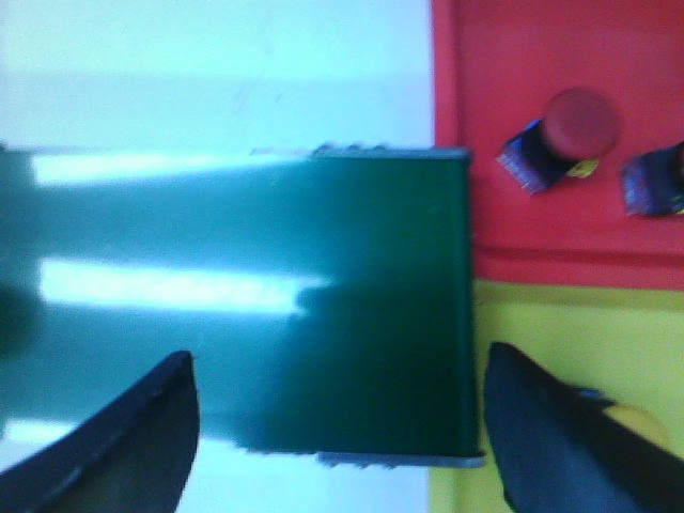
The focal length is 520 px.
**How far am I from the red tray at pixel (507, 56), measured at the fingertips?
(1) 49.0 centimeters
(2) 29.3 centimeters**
2

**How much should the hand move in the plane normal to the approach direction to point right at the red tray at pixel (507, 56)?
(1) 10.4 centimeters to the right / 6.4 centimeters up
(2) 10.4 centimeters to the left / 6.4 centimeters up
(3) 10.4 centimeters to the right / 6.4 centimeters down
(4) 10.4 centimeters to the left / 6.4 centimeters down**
1

